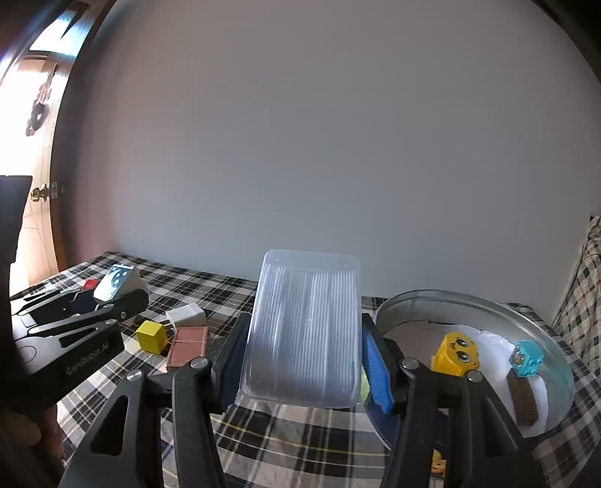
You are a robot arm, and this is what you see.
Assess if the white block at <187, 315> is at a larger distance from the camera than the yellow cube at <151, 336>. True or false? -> true
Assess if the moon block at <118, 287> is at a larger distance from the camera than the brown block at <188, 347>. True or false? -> false
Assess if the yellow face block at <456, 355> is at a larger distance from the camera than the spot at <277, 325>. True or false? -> true
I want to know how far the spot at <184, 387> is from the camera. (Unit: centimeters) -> The depth of the spot at <184, 387> is 6.0 centimeters.
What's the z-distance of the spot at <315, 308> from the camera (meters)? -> The distance from the camera to the spot at <315, 308> is 0.109 meters.
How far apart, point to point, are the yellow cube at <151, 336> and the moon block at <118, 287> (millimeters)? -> The direct distance between the yellow cube at <151, 336> and the moon block at <118, 287> works out to 103 millimeters.
